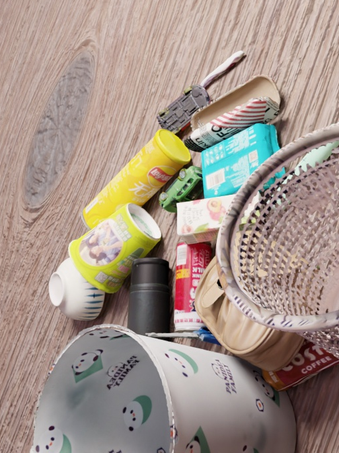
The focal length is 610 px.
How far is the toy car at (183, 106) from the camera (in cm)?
101.1
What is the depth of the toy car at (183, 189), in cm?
96.5
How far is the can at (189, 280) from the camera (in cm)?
89.7
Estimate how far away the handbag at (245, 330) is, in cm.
77.1
